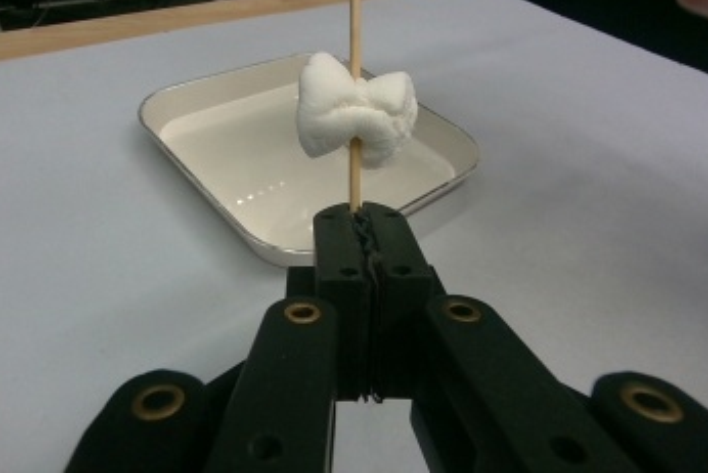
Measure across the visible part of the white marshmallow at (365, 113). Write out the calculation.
True size ≈ 3.5 cm
Opposite edges: (300, 101), (414, 123)
Size in the image = sqrt((414 - 300)^2 + (123 - 101)^2) = 116 px
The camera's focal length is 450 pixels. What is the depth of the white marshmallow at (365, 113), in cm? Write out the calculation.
Depth = focal length * true size / size in the image = 450 * 3.5 / 116 = 13.6 cm
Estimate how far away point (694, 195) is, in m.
0.272
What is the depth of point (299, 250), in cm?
18.5
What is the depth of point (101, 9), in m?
1.773
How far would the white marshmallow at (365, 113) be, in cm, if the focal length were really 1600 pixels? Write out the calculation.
Depth = focal length * true size / size in the image = 1600 * 3.5 / 116 = 48.3 cm
